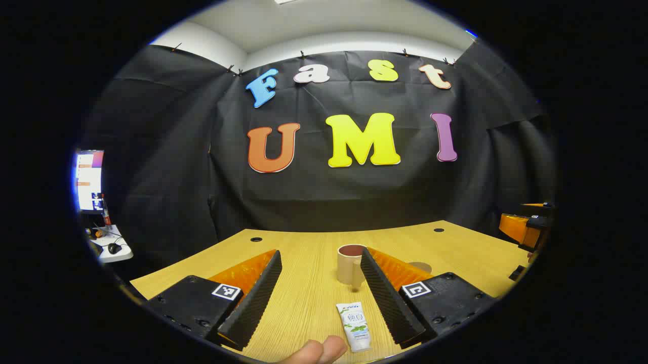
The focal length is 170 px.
<question>How far is it from the cup @ (350, 264) over to the wooden desktop @ (304, 293)? Measure in metres.</question>
<answer>~0.116 m</answer>
<question>Ranking pixel (294, 209) and the cup @ (350, 264) by distance from the camera, which comes out farther?</question>
<answer>pixel (294, 209)</answer>
<question>What's the distance from my viewpoint to the wooden desktop @ (304, 293)? Measure in metres.</question>
<answer>~0.248 m</answer>
<question>From the viewpoint of this shot, is pixel (235, 133) under 0.5 m away? (yes/no)</question>
<answer>no</answer>
<question>How far is pixel (257, 238) from me, looking through this camera? Measure in metres.</question>
<answer>~0.542 m</answer>
<question>Tell me the distance from the viewpoint to pixel (225, 201). Measure in metres.</question>
<answer>~0.660 m</answer>
<question>For this image, is pixel (218, 245) less than 1 m away from the camera? (yes/no)</question>
<answer>yes</answer>
